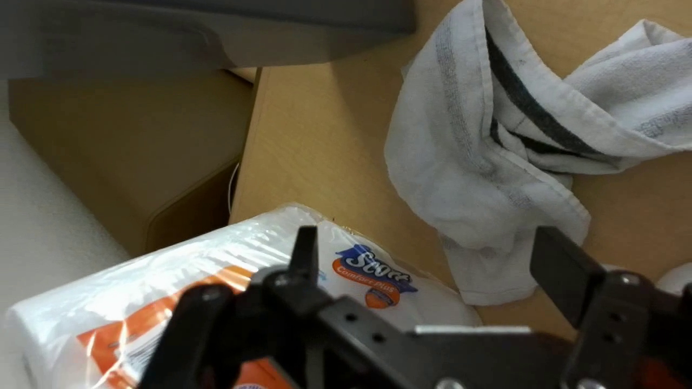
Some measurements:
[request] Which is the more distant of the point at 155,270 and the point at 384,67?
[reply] point at 384,67
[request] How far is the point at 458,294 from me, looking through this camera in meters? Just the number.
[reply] 0.405
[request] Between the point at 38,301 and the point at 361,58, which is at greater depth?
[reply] point at 361,58
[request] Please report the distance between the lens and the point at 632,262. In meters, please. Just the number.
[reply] 0.310
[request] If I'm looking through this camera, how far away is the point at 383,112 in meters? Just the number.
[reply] 0.407
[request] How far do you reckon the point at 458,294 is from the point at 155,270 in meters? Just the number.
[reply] 0.287
